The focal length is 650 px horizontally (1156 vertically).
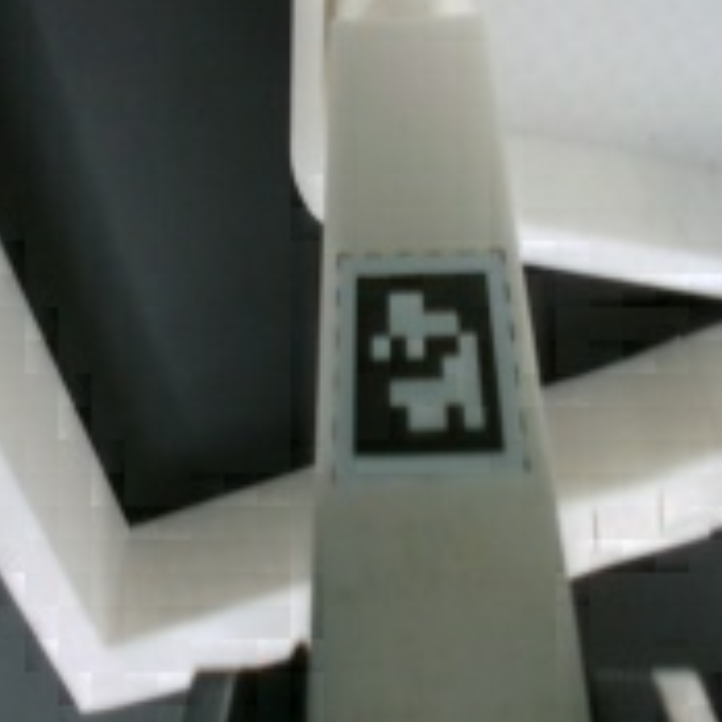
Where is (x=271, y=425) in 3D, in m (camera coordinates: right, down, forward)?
(-0.031, 0.013, 0.233)

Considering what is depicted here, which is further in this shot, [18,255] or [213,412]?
[213,412]

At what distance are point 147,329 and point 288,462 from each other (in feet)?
0.18

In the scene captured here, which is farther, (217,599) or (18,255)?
(217,599)

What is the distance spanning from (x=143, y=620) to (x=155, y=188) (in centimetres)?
9.1

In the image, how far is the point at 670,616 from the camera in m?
0.27

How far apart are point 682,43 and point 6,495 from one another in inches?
8.24

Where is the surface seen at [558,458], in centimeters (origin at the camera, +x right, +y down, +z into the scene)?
(6.5, 1.8, 21.3)

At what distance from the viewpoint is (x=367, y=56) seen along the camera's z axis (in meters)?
0.11

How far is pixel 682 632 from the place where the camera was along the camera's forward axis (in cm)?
27.6

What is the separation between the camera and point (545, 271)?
206 millimetres

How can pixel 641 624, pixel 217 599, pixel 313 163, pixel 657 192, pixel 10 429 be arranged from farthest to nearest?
pixel 641 624, pixel 217 599, pixel 10 429, pixel 657 192, pixel 313 163

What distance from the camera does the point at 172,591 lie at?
0.24 meters

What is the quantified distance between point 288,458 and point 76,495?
0.234ft

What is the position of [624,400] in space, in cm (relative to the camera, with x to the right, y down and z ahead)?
(8.7, 0.7, 21.3)

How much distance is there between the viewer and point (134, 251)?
0.21 meters

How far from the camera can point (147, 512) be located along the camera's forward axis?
0.25 m

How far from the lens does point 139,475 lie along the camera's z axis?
24.4cm

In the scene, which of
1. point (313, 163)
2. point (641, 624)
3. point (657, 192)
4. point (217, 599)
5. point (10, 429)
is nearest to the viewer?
point (313, 163)

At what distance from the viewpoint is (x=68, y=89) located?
0.18 m

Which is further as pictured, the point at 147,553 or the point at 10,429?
the point at 147,553

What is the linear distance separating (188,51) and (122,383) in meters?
0.08

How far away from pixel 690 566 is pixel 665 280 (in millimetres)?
111
